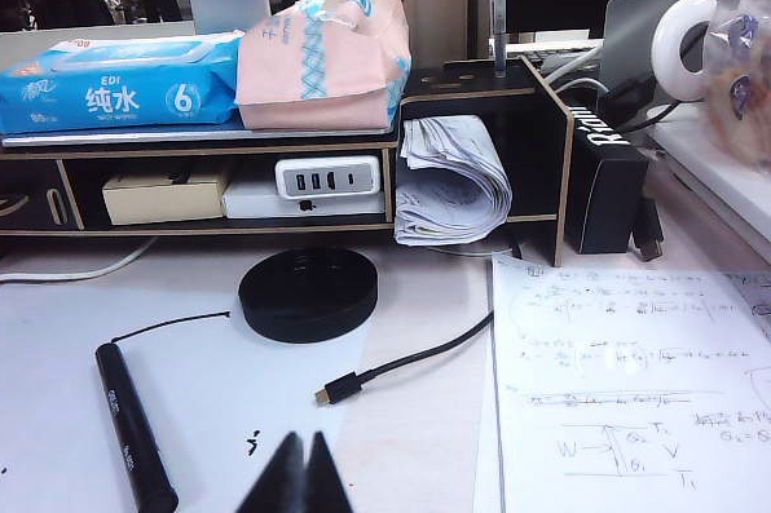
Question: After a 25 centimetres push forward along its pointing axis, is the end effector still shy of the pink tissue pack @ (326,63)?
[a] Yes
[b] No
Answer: a

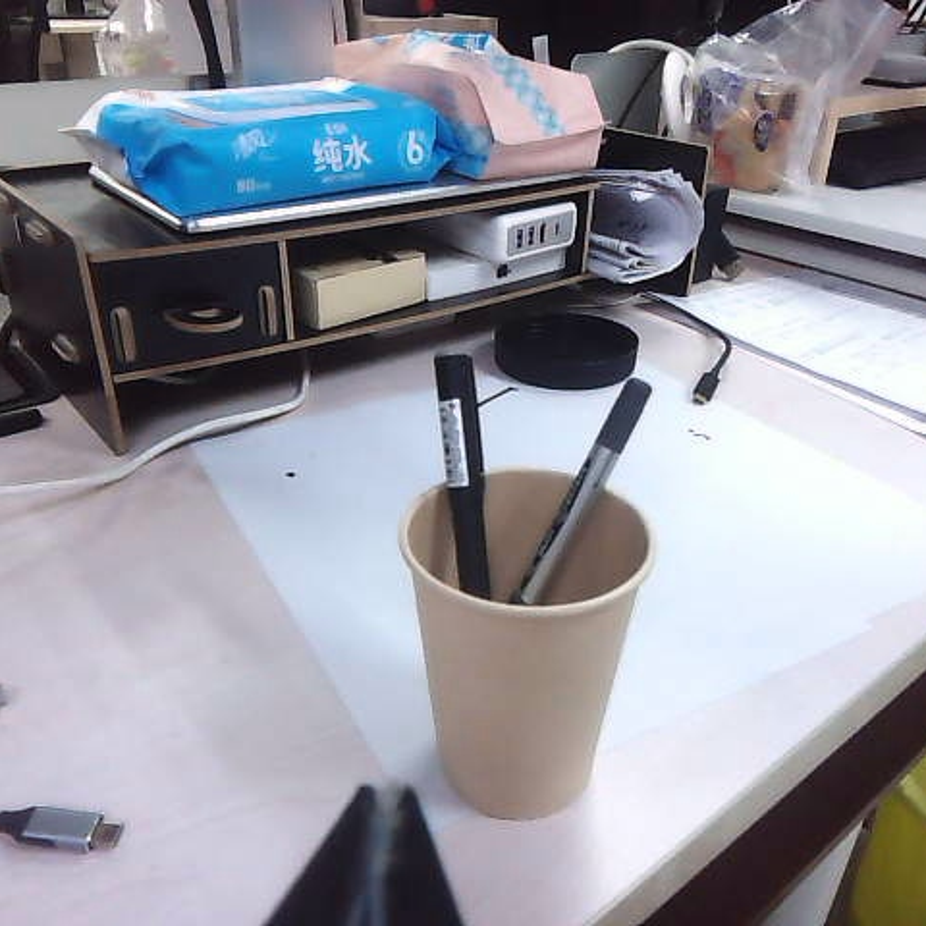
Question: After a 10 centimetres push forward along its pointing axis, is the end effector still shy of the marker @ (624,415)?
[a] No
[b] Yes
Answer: b

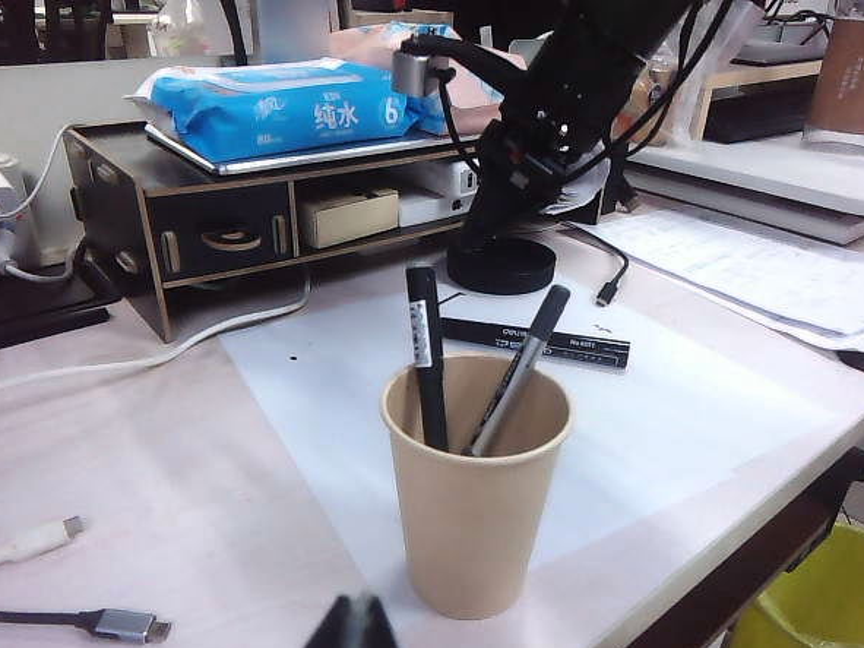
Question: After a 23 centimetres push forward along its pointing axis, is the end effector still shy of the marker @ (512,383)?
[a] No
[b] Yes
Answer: a

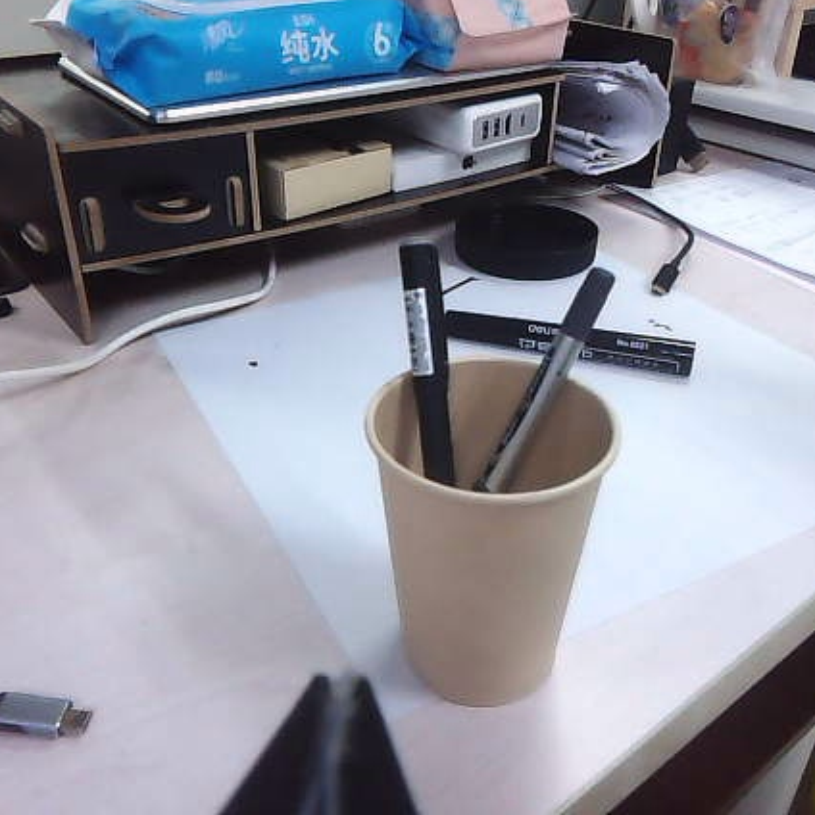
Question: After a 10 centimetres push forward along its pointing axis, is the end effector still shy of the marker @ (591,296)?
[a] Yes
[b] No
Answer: a

